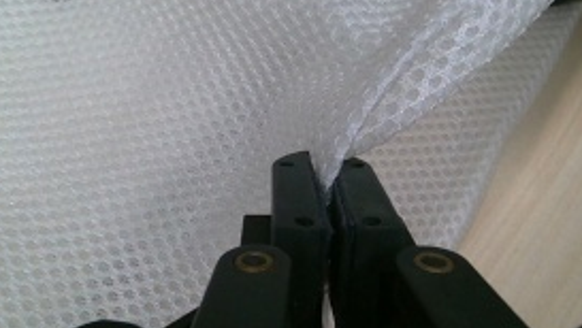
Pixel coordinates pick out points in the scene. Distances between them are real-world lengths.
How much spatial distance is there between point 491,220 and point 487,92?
44mm

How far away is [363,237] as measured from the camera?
0.08 m

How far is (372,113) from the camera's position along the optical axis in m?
0.11

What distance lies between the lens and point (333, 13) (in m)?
0.16

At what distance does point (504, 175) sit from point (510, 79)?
0.03 m

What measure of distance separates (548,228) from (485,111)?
0.147 feet

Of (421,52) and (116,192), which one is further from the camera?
(116,192)

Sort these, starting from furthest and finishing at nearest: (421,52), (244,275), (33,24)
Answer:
1. (33,24)
2. (421,52)
3. (244,275)

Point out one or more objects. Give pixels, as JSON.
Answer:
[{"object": "mesh cloth", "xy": [99, 150]}]

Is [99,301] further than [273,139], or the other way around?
[273,139]

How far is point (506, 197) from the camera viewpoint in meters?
0.16

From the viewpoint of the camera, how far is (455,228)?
0.15m

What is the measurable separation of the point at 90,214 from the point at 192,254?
0.03 metres

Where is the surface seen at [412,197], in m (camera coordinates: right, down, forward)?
(0.038, 0.010, 0.144)

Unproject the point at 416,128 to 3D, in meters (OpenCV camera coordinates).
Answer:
(0.041, -0.011, 0.154)

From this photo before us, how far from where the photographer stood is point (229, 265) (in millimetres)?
73

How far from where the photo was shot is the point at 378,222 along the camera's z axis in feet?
0.28

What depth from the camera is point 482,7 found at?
0.11m
